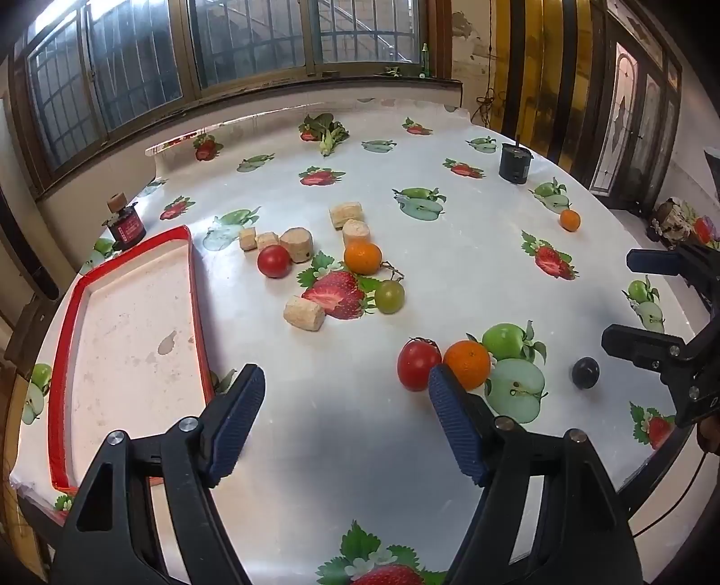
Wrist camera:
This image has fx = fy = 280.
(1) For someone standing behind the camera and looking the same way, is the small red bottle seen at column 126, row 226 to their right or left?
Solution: Left
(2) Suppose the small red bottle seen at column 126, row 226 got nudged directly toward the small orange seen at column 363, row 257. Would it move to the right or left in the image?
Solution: Right
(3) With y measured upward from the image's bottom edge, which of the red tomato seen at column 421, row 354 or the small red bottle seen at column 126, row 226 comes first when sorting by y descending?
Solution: The small red bottle
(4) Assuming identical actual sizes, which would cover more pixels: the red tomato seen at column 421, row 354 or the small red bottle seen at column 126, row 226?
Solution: The red tomato
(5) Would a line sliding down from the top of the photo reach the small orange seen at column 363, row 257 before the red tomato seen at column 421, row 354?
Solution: Yes
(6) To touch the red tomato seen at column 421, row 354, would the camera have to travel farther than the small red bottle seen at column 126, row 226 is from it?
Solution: No
